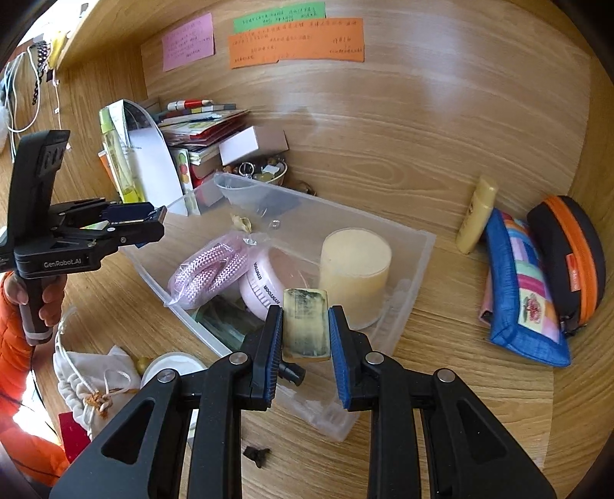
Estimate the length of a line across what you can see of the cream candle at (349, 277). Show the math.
True span ≈ 5.0 cm
Endpoints: (319, 273), (386, 282)
Apparent span = √((386 - 319)² + (282 - 273)²) = 68 px
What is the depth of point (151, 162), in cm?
30.6
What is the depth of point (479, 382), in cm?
14.6
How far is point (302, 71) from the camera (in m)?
0.248
